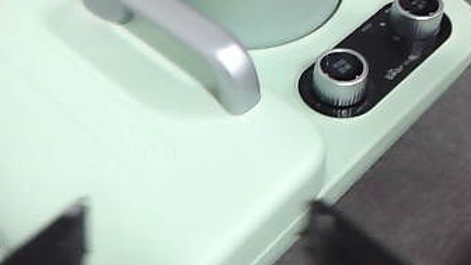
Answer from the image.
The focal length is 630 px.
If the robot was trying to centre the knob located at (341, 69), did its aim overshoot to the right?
no
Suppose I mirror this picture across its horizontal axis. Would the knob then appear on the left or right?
right
